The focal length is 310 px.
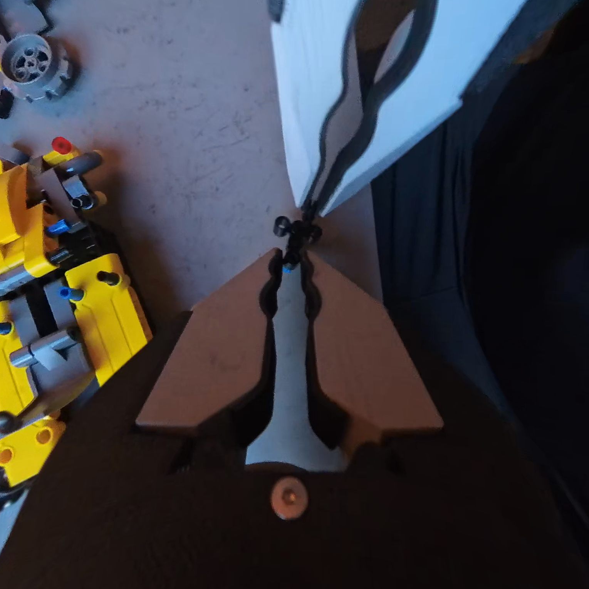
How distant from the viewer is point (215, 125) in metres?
0.17

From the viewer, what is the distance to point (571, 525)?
213 millimetres

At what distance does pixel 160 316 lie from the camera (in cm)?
16.5

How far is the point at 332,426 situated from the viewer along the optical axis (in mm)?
73

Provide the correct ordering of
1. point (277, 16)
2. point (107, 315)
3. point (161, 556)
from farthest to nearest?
point (107, 315) → point (277, 16) → point (161, 556)

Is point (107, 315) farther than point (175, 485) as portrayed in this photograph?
Yes

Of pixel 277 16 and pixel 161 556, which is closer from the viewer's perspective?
pixel 161 556

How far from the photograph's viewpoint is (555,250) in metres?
0.17

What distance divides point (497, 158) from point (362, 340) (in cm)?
23.0

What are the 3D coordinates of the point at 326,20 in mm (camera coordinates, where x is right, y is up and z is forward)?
(9, 76, 83)

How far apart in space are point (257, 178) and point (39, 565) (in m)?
0.16

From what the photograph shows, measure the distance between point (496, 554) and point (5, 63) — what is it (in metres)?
0.28

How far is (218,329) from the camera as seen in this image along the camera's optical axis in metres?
0.09

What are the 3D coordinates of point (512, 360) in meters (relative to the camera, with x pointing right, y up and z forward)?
(0.149, -0.044, 0.215)

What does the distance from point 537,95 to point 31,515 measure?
346mm

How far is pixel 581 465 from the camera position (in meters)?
0.21

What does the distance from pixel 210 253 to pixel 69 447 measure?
116mm

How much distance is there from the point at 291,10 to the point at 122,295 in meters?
0.12

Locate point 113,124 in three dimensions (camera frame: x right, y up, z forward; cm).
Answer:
(-10.4, 9.8, 17.4)

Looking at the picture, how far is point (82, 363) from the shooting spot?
12.8cm

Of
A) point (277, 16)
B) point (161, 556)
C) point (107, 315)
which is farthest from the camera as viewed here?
point (107, 315)

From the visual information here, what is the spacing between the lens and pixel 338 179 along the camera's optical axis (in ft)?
0.38
